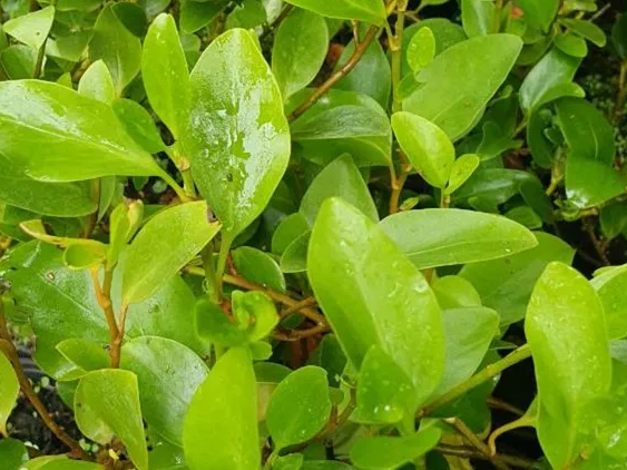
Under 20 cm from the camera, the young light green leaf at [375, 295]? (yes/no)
No
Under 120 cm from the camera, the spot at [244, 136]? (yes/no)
Yes
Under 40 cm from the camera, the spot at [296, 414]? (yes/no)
No
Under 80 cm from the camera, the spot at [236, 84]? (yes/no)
Yes
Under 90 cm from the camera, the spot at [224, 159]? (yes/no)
Yes
